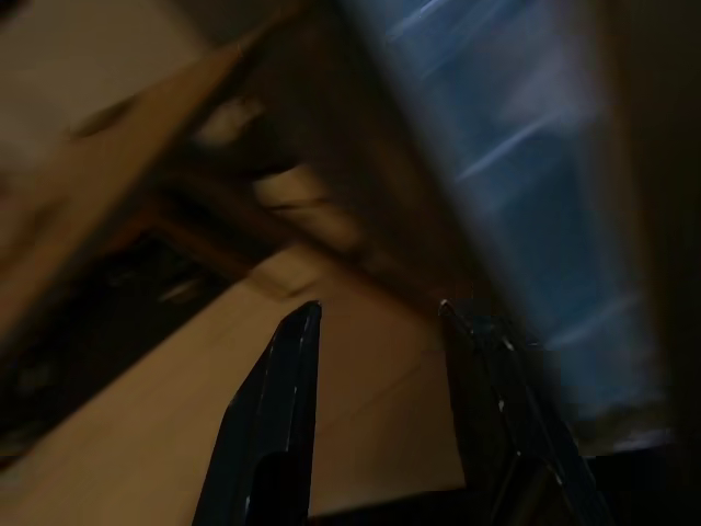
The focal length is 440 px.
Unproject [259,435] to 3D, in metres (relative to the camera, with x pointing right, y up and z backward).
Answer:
(-0.014, -0.027, -0.068)

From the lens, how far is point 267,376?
78 millimetres

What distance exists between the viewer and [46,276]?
1.268 ft

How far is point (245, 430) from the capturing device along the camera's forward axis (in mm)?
69

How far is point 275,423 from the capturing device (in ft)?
0.23

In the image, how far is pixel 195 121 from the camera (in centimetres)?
43.9

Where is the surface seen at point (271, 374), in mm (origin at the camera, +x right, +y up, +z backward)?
(-14, -20, -78)

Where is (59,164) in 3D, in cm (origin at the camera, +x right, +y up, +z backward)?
(-54.2, 18.1, -79.7)

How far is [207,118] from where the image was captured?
445 mm

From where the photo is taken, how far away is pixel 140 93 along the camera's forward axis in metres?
0.79

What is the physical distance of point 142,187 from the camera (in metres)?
0.42

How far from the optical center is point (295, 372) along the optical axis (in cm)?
7.8
